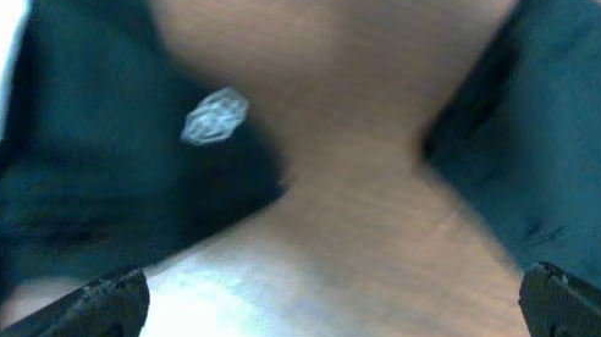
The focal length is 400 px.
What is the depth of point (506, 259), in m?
0.182
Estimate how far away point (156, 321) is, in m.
0.158
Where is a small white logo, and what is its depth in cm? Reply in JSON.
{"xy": [218, 115], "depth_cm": 15.7}
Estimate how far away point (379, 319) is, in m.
0.172
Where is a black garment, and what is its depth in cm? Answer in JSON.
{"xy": [575, 137], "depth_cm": 19.2}
